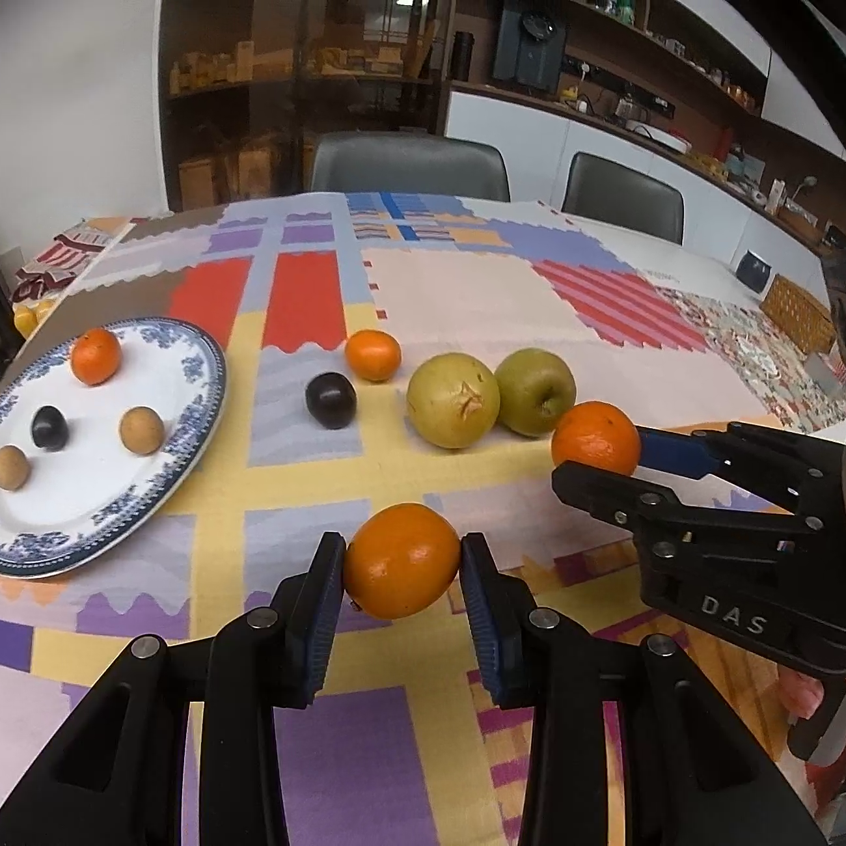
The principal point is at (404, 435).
Measured from the camera, what are the coordinates of the green apple along x right, y down, z forward? Please use centimetres.
Answer: [7.0, -2.3, 20.1]
Tell me the coordinates of the dark plum in the camera's frame of reference, where the axes are x right, y down, z forward, in centimetres.
Answer: [-3.7, -2.2, 20.7]
Assuming the axes x right, y down, z forward, what is the location of the yellow pear in centimetres relative to the camera?
Answer: [2.4, -1.9, 18.5]
